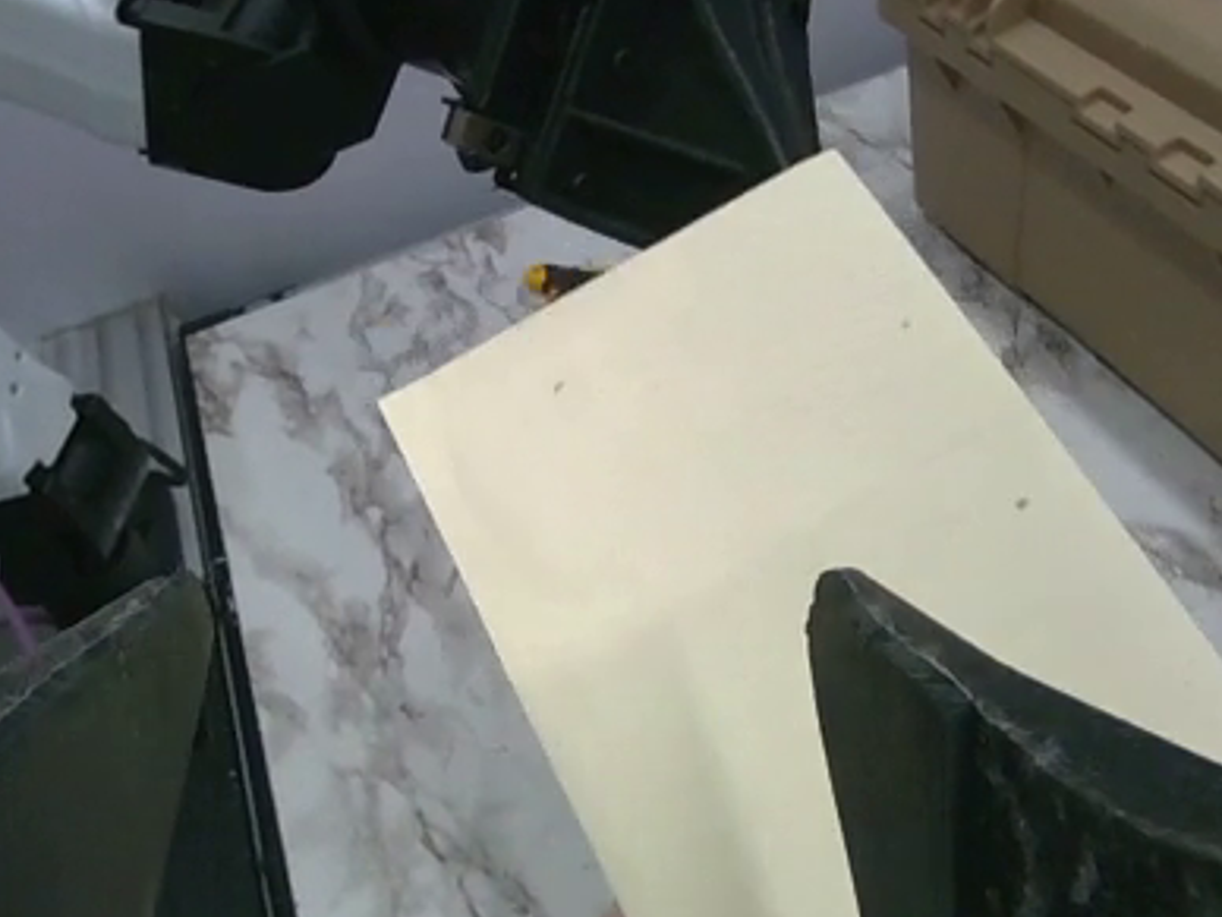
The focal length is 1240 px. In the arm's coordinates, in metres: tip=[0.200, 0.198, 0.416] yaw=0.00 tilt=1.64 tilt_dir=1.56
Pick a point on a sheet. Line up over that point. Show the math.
Sheet: pixel (763, 411)
Where the gripper would land: (615, 911)
Gap right in the image: about 0.038 m
Gap up in the image: about 0.082 m
Image right, in the arm's axes = (cos(yaw), sin(yaw)) = (cos(0.00), sin(0.00)) = (1.000, 0.000)
Image up, in the arm's axes = (-sin(yaw), cos(yaw)) = (0.000, 1.000)
Move = gap right * image right + gap up * image up = 0.038 * (1.000, 0.000) + 0.082 * (0.000, 1.000) = (0.038, 0.082) m
New position = tip + move = (0.200, 0.198) + (0.038, 0.082) = (0.238, 0.280) m
Distance to move = sqrt(0.038^2 + 0.082^2) = 0.090 m
Lined up already (within 0.02 m)? 0.090 >= 0.02, so no
